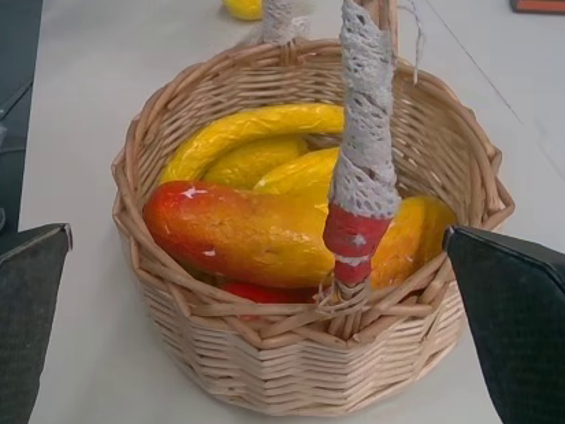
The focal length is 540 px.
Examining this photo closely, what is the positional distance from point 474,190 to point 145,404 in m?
0.197

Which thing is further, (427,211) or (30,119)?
(30,119)

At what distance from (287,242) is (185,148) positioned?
0.093 m

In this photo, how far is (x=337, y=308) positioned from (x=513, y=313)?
0.116 meters

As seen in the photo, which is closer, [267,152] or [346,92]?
[346,92]

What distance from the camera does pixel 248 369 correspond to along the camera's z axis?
244 mm

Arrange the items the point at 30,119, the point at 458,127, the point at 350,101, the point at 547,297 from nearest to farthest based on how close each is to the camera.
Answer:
the point at 547,297, the point at 350,101, the point at 458,127, the point at 30,119

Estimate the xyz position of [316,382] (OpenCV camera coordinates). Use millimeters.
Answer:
(15, 76, 247)

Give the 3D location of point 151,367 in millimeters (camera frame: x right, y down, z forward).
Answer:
(-72, 85, 293)

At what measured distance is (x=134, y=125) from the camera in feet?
0.946

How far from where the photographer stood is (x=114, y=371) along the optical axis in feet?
0.949

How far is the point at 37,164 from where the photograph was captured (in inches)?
15.26

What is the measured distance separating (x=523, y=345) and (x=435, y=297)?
0.145m

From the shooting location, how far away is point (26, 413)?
79 mm

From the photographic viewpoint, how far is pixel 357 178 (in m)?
0.172

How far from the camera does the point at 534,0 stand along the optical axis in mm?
536

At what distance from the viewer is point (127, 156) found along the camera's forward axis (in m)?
0.268

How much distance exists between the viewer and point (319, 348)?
0.719ft

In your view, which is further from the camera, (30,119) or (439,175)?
(30,119)

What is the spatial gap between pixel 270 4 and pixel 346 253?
18.4 centimetres

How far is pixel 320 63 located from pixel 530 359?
278mm

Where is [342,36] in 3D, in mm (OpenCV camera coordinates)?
(17, -51, 157)

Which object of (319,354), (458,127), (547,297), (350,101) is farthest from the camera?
(458,127)
